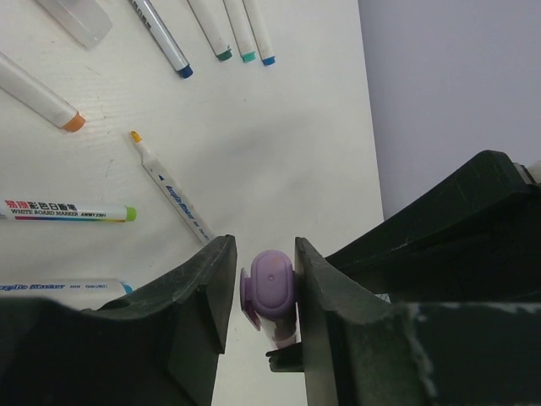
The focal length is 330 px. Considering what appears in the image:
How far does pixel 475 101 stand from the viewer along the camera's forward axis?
0.581 meters

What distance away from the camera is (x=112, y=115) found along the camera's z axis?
0.650 feet

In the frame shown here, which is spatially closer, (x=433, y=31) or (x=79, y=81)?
(x=79, y=81)

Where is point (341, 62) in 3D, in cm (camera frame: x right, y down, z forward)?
(10.6, -22.4, 51.3)

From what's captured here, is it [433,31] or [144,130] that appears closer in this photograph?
[144,130]

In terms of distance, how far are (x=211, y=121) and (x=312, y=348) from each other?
0.730 feet

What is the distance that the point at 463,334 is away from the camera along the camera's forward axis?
3.2 centimetres

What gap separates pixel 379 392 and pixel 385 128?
2.288 ft

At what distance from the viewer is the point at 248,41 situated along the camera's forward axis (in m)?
0.297

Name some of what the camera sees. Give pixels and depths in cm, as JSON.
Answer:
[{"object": "green-capped marker", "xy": [68, 211], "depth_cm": 16.9}, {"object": "white table", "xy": [279, 127], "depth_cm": 35.8}, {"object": "uncapped orange-tipped pen", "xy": [169, 199], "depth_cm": 23.3}, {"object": "grey wall", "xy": [456, 76], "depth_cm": 58.3}]

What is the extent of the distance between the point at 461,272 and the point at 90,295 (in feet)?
0.615

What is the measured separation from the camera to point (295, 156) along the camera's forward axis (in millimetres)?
386

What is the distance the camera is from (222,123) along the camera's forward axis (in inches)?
11.09

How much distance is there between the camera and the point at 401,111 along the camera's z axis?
0.652 m

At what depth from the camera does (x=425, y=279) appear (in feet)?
0.541

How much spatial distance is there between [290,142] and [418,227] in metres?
0.253

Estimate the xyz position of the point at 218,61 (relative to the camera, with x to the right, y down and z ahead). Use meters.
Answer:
(-0.047, -0.122, 0.278)

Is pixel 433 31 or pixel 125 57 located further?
pixel 433 31
